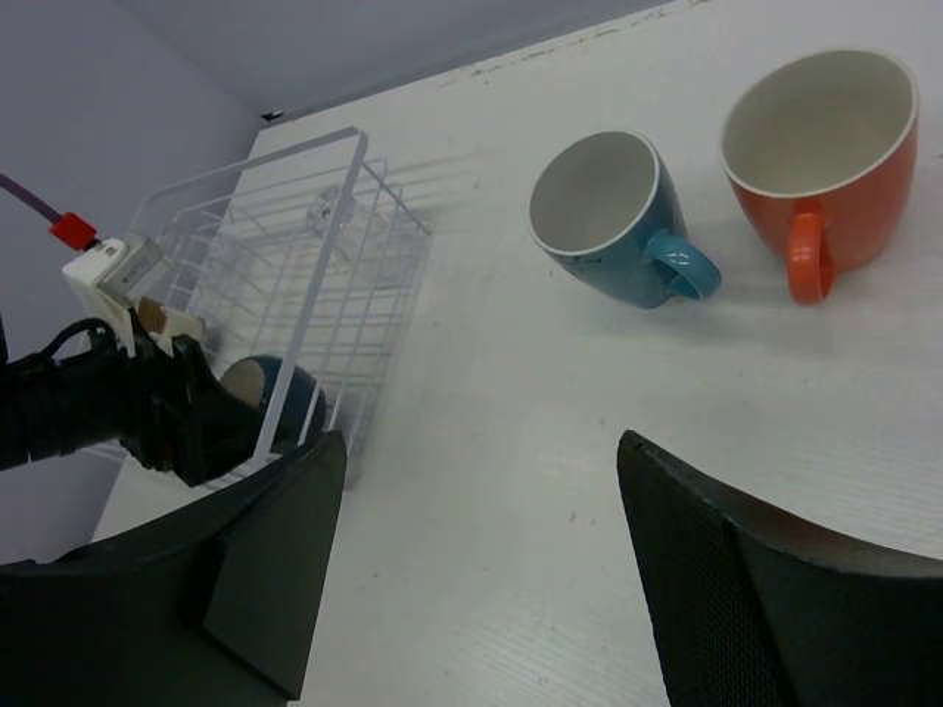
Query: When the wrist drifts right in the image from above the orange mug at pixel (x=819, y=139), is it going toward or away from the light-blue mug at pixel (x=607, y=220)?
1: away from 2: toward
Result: 1
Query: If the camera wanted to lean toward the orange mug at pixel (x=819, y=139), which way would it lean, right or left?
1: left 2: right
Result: 2
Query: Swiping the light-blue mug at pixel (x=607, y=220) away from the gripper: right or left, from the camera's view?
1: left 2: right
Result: 2
